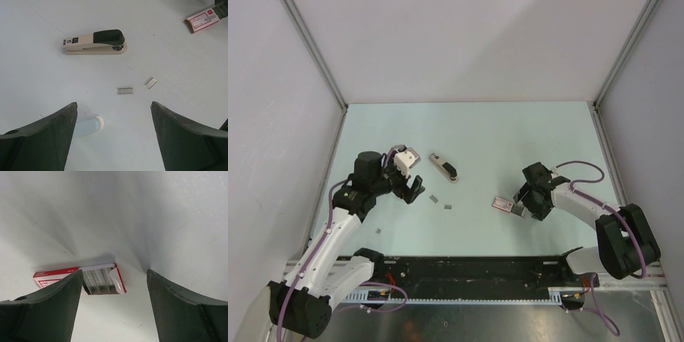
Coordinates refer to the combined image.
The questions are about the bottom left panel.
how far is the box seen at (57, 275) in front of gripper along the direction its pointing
8 millimeters.
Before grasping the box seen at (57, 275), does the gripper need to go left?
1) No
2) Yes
2
